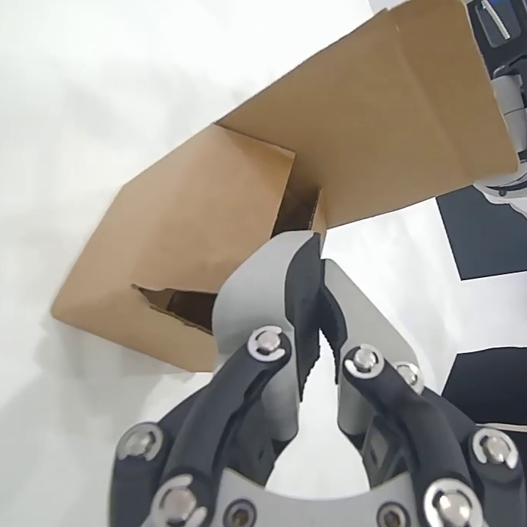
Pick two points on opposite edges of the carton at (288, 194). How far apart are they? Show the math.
Real size ~ 19.3 cm
Edge pixels: (83, 329), (484, 67)
Size in the image = sqrt((484 - 83)**2 + (329 - 67)**2) = 479 px
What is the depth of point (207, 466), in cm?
6.3
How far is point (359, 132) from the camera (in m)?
0.139
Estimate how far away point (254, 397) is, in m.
0.076
